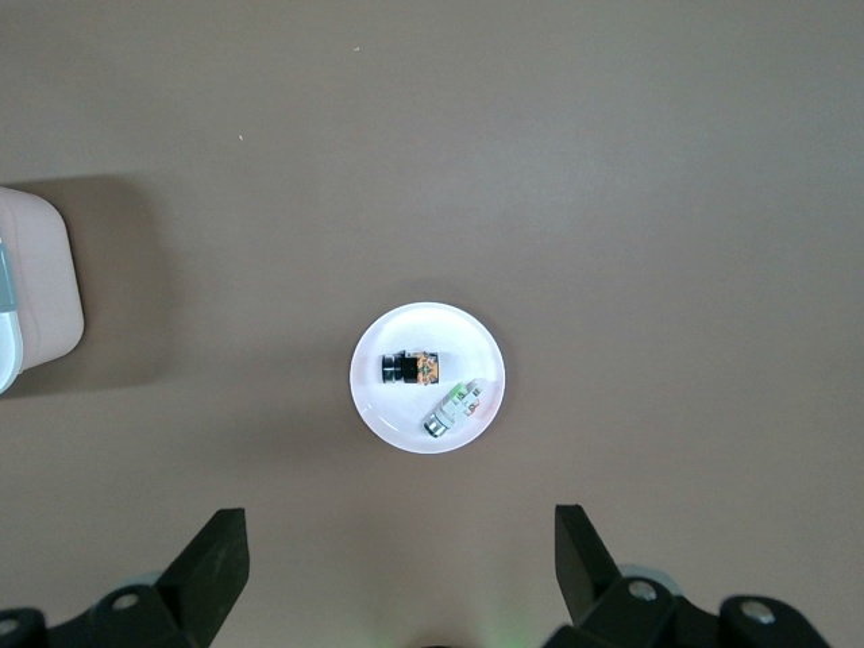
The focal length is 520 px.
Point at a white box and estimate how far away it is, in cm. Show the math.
Position in the image: (43, 317)
Opposite edges: (41, 200), (41, 363)
Size in pixels = 363 - 200 = 163 px
Physical size ~ 18.6 cm
Distance from the camera = focal length * physical size / size in pixels = 520 * 18.6 / 163 = 59.3 cm
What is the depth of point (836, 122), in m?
0.59
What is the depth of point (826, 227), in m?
0.60
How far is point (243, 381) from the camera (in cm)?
64.7
